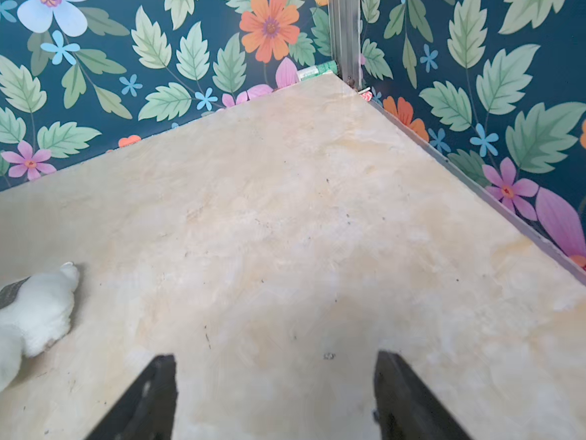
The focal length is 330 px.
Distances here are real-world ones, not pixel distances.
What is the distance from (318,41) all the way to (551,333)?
40.3 cm

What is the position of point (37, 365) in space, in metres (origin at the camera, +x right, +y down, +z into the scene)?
(-0.198, 0.103, 0.254)

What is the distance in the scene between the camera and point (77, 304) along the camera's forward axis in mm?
284

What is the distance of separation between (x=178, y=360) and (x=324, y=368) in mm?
102

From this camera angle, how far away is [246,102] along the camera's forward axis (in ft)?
1.55

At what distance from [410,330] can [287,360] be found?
0.08m

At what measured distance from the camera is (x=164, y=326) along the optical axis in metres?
0.26

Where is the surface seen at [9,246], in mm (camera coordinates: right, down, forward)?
(-308, 26, 342)

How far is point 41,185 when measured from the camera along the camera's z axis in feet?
1.33

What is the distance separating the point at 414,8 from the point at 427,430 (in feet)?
1.30

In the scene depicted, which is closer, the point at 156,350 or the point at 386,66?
the point at 156,350

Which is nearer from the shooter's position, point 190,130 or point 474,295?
point 474,295

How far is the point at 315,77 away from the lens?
49.2cm

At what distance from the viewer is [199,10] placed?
1.266 ft

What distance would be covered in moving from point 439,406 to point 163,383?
6.5cm

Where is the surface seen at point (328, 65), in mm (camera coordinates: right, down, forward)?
(53, -219, 491)

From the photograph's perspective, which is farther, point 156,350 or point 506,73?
point 506,73

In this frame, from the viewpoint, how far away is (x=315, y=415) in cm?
21.3

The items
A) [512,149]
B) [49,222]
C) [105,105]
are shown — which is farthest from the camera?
[105,105]

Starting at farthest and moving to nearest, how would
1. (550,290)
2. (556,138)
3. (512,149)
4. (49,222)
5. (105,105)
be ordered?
(105,105) > (49,222) > (512,149) > (556,138) > (550,290)

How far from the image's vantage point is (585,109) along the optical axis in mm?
255

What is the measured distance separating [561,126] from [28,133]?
22.75 inches

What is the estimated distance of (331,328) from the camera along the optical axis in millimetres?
245
